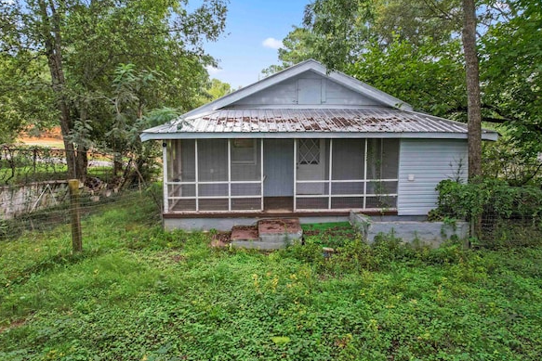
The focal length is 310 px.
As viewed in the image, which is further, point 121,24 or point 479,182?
point 121,24

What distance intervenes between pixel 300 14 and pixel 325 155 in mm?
4353

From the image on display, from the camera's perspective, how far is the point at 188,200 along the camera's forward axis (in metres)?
9.30

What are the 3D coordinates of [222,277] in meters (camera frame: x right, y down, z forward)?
(-0.80, 1.59, 5.11)

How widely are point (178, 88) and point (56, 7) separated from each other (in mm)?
5033

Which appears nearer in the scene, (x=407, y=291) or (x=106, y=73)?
(x=407, y=291)

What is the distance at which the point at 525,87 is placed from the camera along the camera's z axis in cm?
918

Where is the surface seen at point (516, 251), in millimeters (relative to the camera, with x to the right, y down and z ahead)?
(5068, 1478, 6437)

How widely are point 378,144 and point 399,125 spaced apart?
1529 mm

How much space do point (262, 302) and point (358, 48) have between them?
1866 cm

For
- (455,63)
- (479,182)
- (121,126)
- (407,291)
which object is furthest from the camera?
(455,63)

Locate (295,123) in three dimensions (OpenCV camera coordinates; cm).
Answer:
(65, -152, 833)

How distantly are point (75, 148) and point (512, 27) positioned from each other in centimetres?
1533

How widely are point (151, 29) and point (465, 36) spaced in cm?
1083

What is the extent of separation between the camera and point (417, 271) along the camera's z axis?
18.0ft

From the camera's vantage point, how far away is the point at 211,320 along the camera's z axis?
390cm

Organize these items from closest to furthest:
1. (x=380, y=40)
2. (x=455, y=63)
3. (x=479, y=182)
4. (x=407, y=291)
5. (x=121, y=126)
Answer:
1. (x=407, y=291)
2. (x=479, y=182)
3. (x=121, y=126)
4. (x=455, y=63)
5. (x=380, y=40)

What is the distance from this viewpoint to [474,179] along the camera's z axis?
23.9 feet

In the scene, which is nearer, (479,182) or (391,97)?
(479,182)

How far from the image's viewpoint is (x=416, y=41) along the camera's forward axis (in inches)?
766

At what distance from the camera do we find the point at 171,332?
3664 millimetres

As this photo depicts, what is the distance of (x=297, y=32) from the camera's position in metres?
31.3

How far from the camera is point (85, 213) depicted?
8924mm
